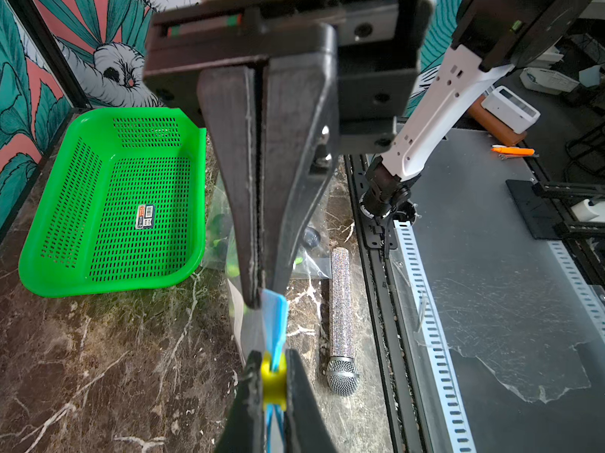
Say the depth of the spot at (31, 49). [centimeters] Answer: Approx. 50.5 cm
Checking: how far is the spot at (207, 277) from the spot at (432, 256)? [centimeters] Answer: Approx. 47.8 cm
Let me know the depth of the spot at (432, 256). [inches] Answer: Approx. 23.2 in
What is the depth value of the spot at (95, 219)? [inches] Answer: Approx. 18.6 in
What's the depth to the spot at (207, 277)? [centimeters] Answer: Approx. 47.5 cm
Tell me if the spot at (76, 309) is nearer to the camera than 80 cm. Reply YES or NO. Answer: YES
